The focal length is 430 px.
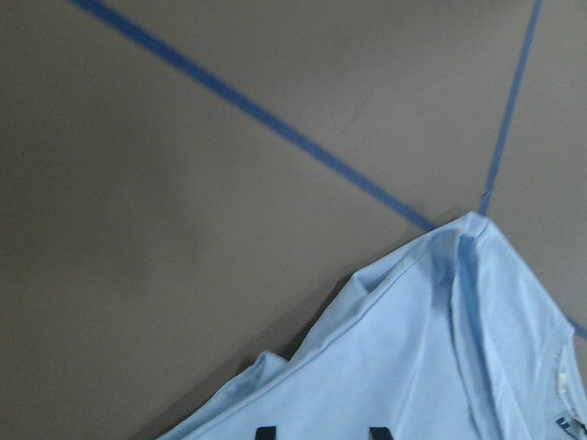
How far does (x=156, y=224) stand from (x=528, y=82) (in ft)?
1.186

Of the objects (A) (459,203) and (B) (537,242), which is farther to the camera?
(B) (537,242)

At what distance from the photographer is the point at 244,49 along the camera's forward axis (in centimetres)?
26.0

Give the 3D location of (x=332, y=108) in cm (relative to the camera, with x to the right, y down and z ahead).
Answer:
(2.6, -7.7, 28.9)

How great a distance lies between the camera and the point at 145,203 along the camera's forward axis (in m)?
0.227

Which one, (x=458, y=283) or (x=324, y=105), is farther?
(x=458, y=283)

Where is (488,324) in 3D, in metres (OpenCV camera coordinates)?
(0.160, 0.084, 0.350)

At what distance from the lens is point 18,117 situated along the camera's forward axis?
0.662 ft

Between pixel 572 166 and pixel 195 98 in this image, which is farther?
pixel 572 166

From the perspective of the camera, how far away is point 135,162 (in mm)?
226

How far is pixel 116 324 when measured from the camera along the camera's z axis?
217mm

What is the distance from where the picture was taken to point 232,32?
25.7cm

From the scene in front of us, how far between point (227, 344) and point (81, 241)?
96mm

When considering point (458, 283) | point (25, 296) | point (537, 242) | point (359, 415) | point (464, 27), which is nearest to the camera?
point (25, 296)

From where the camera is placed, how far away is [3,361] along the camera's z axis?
0.633 feet

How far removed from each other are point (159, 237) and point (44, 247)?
0.054 metres

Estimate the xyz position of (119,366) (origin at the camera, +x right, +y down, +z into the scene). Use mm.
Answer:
(-89, 73, 217)

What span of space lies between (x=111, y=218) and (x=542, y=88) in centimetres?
40.2

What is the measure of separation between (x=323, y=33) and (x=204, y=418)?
251 mm

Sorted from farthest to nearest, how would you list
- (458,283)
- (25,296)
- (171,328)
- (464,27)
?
(464,27) → (458,283) → (171,328) → (25,296)

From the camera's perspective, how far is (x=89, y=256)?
213 mm

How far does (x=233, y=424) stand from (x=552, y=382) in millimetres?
308

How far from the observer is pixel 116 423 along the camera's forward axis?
21.4 cm
